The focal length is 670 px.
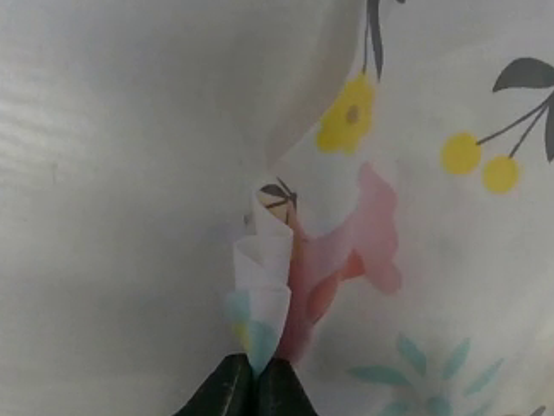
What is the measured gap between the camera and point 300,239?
0.453ft

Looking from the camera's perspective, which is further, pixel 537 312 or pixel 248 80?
pixel 537 312

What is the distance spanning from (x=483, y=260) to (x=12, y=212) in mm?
98

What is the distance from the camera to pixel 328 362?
0.483 feet

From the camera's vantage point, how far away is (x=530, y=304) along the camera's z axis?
0.151m

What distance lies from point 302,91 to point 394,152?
2.2 cm

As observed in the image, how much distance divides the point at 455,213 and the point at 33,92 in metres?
0.086

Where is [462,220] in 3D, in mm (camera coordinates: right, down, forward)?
(39, 3, 142)

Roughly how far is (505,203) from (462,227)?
10 mm

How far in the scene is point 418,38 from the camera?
13.0cm

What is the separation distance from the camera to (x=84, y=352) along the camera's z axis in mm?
141

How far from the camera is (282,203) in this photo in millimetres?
136

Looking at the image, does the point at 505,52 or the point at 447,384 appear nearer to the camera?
the point at 505,52

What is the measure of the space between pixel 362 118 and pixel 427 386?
65 mm

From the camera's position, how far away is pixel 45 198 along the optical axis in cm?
13.0

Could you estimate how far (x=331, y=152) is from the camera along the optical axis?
0.440ft

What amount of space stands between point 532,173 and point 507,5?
0.034 metres

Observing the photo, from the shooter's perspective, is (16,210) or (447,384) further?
(447,384)

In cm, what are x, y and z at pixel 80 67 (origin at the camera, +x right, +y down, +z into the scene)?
(-3.5, -2.5, 12.3)

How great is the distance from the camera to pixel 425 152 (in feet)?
0.448

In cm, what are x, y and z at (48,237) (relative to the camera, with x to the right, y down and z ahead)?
(-4.5, 0.6, 13.2)
